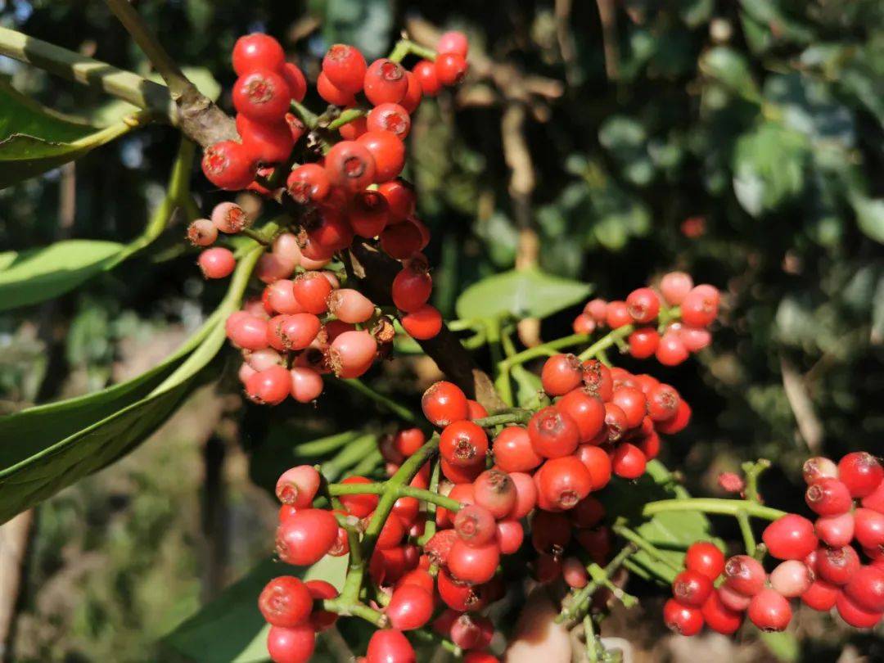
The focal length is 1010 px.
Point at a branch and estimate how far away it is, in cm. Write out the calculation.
Pixel: (435, 345)
Edges: (354, 244), (498, 408)
Apparent size = sqrt((498 - 354)**2 + (408 - 244)**2) = 218 px
Actual size ~ 3.0 cm
Distance = focal length * actual size / apparent size = 1010 * 3.0 / 218 = 13.9 cm
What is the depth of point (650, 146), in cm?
23.3
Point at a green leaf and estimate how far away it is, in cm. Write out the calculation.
Pixel: (520, 295)
Edges: (457, 300), (590, 288)
Apparent size = sqrt((590 - 457)**2 + (300 - 288)**2) = 134 px
Actual size ~ 2.6 cm
Distance = focal length * actual size / apparent size = 1010 * 2.6 / 134 = 19.6 cm
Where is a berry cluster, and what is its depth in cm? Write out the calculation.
Pixel: (322, 212)
Edges: (301, 400), (341, 45)
Apparent size = sqrt((341 - 301)**2 + (400 - 45)**2) = 357 px
Actual size ~ 4.4 cm
Distance = focal length * actual size / apparent size = 1010 * 4.4 / 357 = 12.4 cm
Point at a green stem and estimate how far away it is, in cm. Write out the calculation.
Pixel: (713, 507)
Edges: (645, 505), (785, 511)
Apparent size = sqrt((785 - 645)**2 + (511 - 505)**2) = 140 px
Actual size ~ 2.0 cm
Distance = focal length * actual size / apparent size = 1010 * 2.0 / 140 = 14.4 cm
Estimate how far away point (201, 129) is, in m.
0.131
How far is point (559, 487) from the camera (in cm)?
12.4
